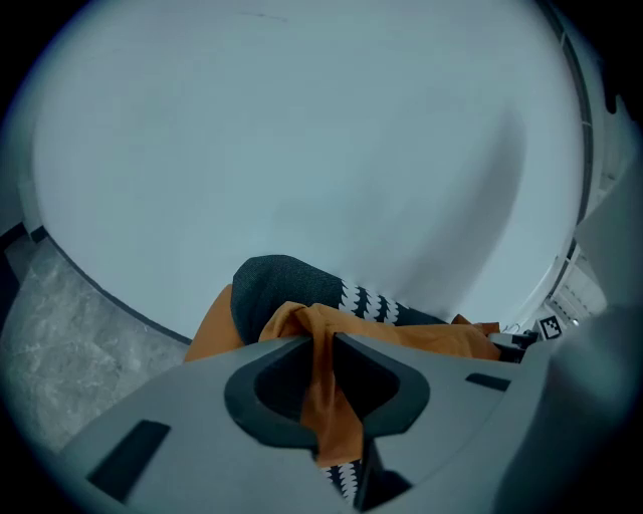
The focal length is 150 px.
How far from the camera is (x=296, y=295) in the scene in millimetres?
269

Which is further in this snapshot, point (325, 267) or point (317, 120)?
point (325, 267)

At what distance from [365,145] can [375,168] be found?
3.9cm

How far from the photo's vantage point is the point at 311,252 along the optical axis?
28.6 cm

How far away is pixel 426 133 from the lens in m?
0.179

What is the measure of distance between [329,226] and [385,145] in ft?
0.531

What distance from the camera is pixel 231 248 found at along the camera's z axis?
0.267m

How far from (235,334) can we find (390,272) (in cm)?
33.9

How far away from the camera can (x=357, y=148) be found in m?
0.195

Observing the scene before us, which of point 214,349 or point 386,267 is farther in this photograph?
point 386,267

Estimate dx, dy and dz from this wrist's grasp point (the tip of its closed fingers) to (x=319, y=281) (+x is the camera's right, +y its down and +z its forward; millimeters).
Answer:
(-10, -7, 182)

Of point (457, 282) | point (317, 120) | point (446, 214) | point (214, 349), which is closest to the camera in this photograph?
point (317, 120)

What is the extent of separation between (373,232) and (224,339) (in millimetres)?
327

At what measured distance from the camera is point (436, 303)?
42.0 centimetres

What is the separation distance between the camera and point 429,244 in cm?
29.8

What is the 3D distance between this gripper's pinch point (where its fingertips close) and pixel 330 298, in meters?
0.176

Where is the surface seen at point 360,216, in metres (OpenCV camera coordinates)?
(0.068, -0.072, 0.255)

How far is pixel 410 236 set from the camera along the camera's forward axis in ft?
0.929

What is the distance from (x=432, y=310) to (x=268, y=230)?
55.6 cm

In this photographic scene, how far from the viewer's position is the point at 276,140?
0.181 meters

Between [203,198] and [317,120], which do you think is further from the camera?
[203,198]

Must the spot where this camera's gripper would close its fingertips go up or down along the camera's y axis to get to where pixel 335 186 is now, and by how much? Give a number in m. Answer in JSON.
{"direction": "up", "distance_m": 0.166}

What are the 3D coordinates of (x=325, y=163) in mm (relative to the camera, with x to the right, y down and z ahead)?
(6, -142, 205)

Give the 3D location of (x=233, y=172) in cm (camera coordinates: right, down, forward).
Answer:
(-13.5, -13.3, 19.8)

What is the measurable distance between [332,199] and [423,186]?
0.561 ft

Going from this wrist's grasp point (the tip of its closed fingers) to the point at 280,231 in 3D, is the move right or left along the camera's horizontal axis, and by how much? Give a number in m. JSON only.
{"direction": "left", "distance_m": 0.078}

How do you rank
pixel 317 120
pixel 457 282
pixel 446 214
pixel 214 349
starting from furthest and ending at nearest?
pixel 457 282 > pixel 446 214 > pixel 214 349 > pixel 317 120
